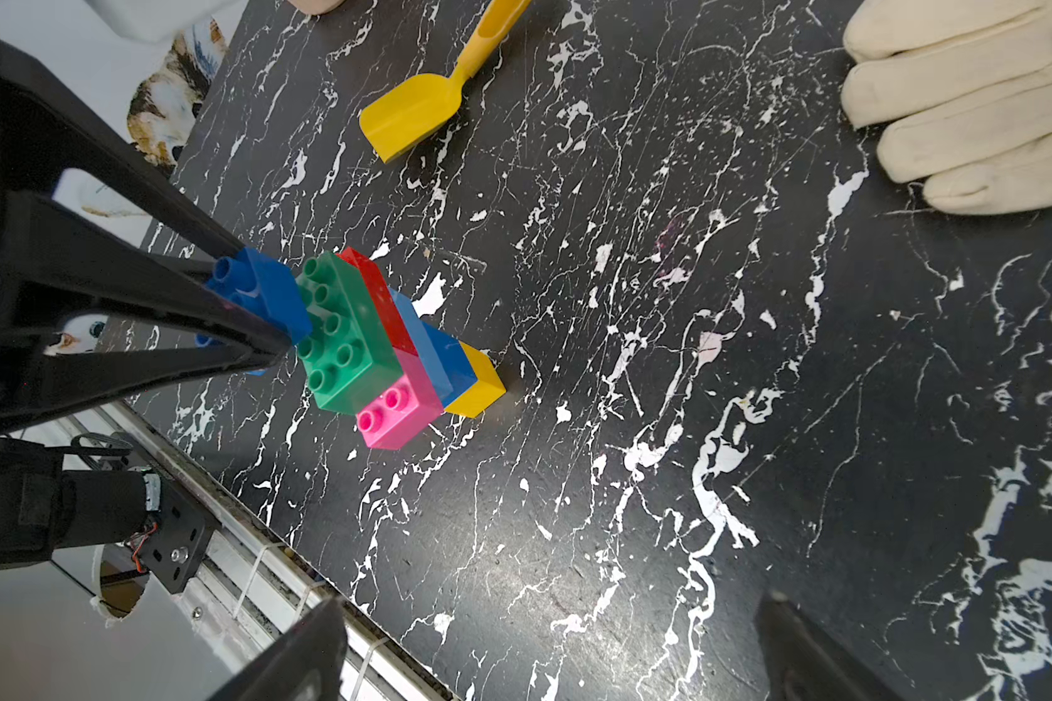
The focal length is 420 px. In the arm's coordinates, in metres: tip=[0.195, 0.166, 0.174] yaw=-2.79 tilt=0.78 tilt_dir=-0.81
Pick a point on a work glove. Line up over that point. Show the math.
Work glove: at (1014, 133)
Going straight down, the gripper lands at: (663, 542)
Error right in the picture ≈ 0.181 m
Error up in the picture ≈ 0.186 m
Picture right, in the arm's axes = (cos(yaw), sin(yaw)) = (cos(-2.79), sin(-2.79)) = (-0.939, -0.344)
Picture up, in the arm's axes = (-sin(yaw), cos(yaw)) = (0.344, -0.939)
Move = error right × picture right + error up × picture up = 0.181 × (-0.939, -0.344) + 0.186 × (0.344, -0.939) = (-0.106, -0.237) m
Goal = tip + move = (0.195, 0.166) + (-0.106, -0.237) = (0.089, -0.071) m
Length of the move = √((-0.106)² + (-0.237)²) = 0.260 m
Lined up to begin with (within 0.02 m)? 0.260 ≥ 0.02, so no
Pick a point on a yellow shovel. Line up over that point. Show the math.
Yellow shovel: at (419, 105)
Going straight down, the gripper lands at: (663, 542)
Error right in the picture ≈ -0.181 m
Error up in the picture ≈ 0.324 m
Picture right, in the arm's axes = (cos(yaw), sin(yaw)) = (cos(-2.79), sin(-2.79)) = (-0.939, -0.344)
Picture up, in the arm's axes = (-sin(yaw), cos(yaw)) = (0.344, -0.939)
Move = error right × picture right + error up × picture up = -0.181 × (-0.939, -0.344) + 0.324 × (0.344, -0.939) = (0.281, -0.242) m
Goal = tip + move = (0.195, 0.166) + (0.281, -0.242) = (0.476, -0.076) m
Length of the move = √(0.281² + (-0.242)²) = 0.371 m
Lined up to begin with (within 0.02 m)? 0.371 ≥ 0.02, so no
